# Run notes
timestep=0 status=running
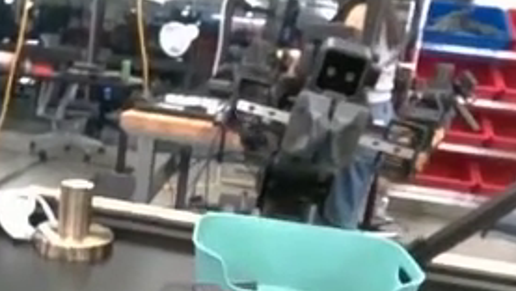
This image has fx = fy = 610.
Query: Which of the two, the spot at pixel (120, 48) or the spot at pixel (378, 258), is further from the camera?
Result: spot at pixel (120, 48)
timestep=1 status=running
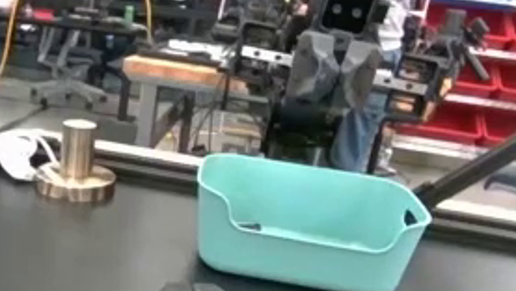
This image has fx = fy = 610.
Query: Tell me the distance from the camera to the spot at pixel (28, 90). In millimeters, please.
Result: 4928
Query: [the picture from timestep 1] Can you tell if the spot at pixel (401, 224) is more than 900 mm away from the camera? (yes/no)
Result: No
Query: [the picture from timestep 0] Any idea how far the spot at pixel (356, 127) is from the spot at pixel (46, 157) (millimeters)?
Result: 4402
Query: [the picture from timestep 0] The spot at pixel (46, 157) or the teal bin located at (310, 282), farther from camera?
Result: spot at pixel (46, 157)
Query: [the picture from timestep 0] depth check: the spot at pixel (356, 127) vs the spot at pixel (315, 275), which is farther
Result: spot at pixel (315, 275)
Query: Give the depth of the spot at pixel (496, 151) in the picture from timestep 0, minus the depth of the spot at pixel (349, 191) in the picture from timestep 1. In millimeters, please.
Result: 4432
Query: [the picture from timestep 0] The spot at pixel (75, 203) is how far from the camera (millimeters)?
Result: 764
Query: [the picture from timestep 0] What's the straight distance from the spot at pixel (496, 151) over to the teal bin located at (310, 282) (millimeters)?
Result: 4768
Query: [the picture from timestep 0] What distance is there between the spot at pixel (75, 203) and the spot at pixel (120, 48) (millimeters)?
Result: 3938
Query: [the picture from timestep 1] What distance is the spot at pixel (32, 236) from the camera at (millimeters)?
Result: 602
